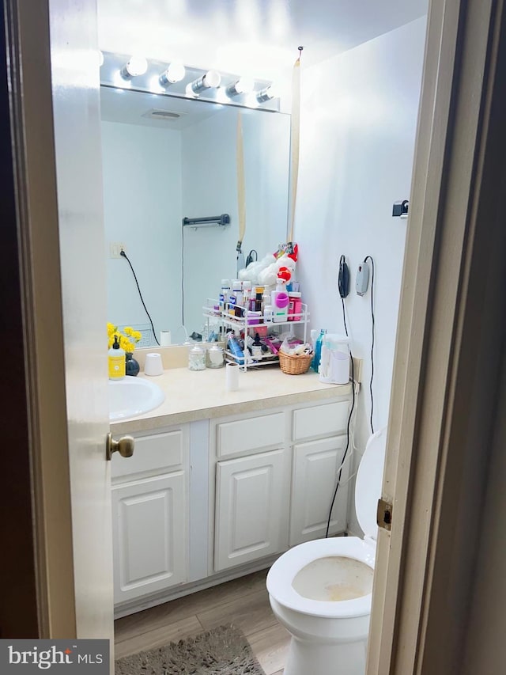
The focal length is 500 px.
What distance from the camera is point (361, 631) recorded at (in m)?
1.46

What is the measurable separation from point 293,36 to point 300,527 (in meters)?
2.03

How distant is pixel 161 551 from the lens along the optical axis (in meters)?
1.87

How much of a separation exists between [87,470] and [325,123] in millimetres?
1962

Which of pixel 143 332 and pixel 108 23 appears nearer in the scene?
pixel 108 23

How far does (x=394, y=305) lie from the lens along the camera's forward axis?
1978mm

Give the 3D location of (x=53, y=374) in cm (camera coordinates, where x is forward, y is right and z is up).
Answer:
(59, -24, -4)

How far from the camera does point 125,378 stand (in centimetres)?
206

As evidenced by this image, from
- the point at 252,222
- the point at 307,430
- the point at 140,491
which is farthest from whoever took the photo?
the point at 252,222

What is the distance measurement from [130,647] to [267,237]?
6.07 feet

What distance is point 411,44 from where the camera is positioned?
5.91 feet

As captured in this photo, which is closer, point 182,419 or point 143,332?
point 182,419

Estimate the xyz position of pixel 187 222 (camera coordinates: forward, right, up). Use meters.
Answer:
(2.29, -0.30, 0.53)

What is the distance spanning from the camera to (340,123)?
7.11ft

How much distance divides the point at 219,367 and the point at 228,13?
1.42 metres

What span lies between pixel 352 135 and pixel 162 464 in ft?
5.08

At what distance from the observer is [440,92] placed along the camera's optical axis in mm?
755

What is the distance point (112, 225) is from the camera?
211 centimetres

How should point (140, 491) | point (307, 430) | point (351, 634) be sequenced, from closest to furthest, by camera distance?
point (351, 634), point (140, 491), point (307, 430)

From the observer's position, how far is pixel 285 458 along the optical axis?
2070 mm

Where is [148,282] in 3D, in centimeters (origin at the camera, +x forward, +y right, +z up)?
(224, -47, 25)

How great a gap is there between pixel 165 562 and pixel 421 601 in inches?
50.1
